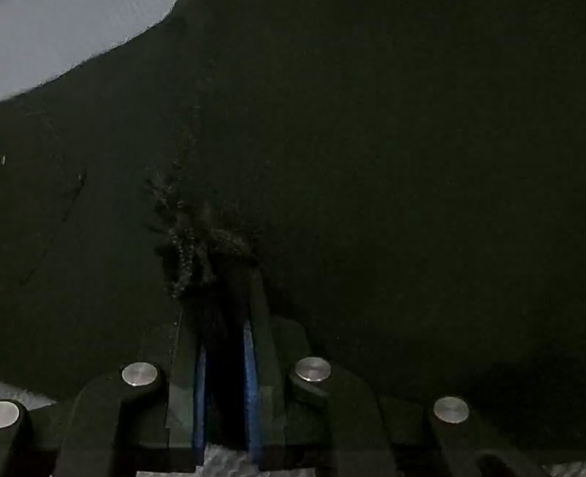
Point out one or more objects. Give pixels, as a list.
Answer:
- frayed hem [200, 249]

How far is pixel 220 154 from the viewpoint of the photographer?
0.567 ft

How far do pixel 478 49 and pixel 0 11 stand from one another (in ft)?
1.95

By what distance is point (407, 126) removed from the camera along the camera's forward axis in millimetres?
148

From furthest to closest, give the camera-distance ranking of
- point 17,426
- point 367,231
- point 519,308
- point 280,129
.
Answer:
point 280,129 > point 367,231 > point 519,308 > point 17,426

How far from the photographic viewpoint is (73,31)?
318 millimetres

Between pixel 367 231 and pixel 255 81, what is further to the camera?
pixel 255 81

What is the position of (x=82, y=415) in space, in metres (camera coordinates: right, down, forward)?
(-0.034, 0.031, 0.066)

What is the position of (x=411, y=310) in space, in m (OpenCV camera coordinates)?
(0.035, 0.022, 0.129)

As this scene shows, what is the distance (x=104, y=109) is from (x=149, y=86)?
28 millimetres

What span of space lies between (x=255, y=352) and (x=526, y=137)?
0.11 meters

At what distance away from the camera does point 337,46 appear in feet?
0.56

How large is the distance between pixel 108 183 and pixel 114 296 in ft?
0.18

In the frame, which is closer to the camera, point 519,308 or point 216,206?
point 519,308

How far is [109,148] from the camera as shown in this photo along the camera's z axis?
7.82 inches

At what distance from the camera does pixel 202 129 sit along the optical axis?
18.0 centimetres

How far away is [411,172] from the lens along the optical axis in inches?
5.58

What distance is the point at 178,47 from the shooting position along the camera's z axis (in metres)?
0.20
